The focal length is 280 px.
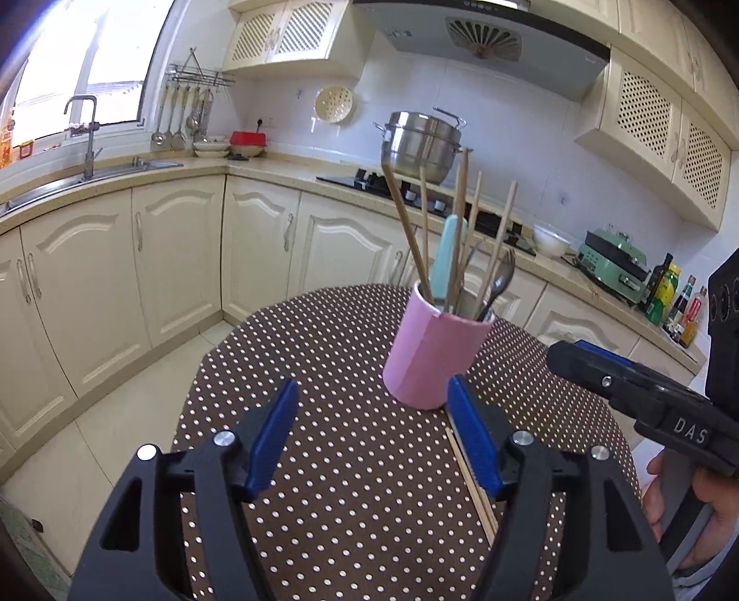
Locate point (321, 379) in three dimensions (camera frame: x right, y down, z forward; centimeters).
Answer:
(-5.0, 7.0, 27.4)

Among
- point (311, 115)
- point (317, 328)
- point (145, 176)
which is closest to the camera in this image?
point (317, 328)

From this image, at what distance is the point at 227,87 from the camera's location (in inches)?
44.18

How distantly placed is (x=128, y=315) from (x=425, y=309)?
107.8cm

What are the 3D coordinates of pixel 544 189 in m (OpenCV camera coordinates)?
(0.774, -0.535, 1.019)

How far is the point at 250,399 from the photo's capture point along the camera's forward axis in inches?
8.98

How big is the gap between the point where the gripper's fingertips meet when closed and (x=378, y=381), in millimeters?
169

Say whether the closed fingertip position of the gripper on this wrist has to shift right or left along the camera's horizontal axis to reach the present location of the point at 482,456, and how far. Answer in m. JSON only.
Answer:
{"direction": "right", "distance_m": 0.035}

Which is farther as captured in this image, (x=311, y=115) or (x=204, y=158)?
(x=311, y=115)

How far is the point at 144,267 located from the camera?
2.537 feet

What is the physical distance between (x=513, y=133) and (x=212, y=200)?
4.347 ft

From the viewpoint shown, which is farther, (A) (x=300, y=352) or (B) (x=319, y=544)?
(A) (x=300, y=352)

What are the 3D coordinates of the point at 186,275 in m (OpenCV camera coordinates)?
(-0.770, -0.138, 0.995)

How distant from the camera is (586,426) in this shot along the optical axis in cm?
28.9

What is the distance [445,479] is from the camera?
0.205 m

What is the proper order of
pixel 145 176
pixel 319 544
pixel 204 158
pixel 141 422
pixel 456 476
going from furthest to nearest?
1. pixel 204 158
2. pixel 141 422
3. pixel 145 176
4. pixel 456 476
5. pixel 319 544

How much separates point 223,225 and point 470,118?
1202 mm

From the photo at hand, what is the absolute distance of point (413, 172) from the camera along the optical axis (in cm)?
91.7

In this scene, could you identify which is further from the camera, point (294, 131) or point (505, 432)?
point (294, 131)

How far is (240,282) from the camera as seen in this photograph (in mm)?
1168

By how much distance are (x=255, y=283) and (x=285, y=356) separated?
947 mm

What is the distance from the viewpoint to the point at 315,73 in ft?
3.571

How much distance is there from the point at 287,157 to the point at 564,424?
1.712 meters

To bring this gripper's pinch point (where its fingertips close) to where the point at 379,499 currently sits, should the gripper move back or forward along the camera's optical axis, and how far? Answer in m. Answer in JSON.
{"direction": "forward", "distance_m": 0.049}

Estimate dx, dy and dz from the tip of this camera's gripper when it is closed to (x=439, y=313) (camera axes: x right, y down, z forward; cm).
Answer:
(5.4, -3.1, 9.2)

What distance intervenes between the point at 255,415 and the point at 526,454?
8.7 centimetres

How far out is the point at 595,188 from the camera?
0.901 m
